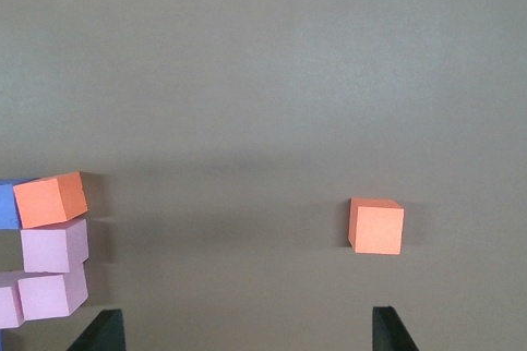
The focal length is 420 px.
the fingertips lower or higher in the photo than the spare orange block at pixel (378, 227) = lower
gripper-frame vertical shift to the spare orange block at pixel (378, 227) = down 70 millimetres
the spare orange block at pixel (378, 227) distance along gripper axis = 374 millimetres
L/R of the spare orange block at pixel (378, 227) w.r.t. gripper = right
